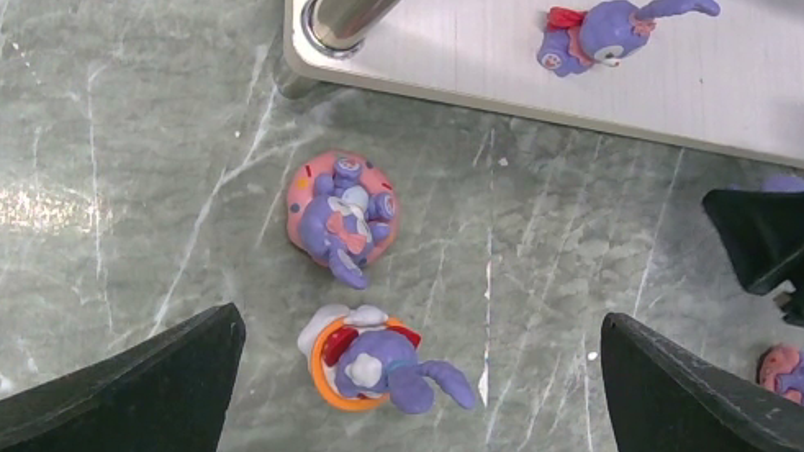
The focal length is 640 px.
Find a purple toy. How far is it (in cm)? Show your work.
Position in the image: (606, 33)
Opposite edges: (624, 1), (631, 54)
Size in pixels = √((631 − 624)² + (54 − 1)²) = 53 px
True size ≈ 2.6 cm
Distance from the camera = focal length × true size ÷ size in pixels = 640 × 2.6 ÷ 53 = 31.4 cm
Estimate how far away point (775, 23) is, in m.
0.460
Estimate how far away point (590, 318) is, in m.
0.433
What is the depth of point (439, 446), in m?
0.369
